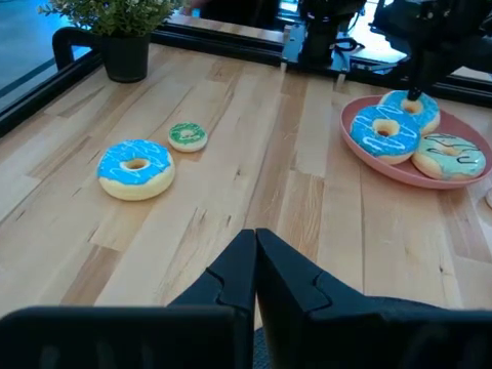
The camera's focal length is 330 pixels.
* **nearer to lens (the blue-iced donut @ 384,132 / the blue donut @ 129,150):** The blue donut
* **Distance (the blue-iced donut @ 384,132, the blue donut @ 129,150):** 336 millimeters
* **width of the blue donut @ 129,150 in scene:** 79 millimeters
